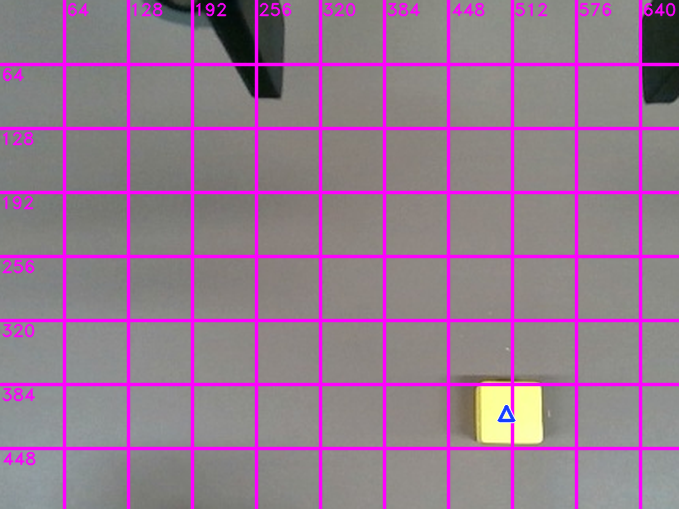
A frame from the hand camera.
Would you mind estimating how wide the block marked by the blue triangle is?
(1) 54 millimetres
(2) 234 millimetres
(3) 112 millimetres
1
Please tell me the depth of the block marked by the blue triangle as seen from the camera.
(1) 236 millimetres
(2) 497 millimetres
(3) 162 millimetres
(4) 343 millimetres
2
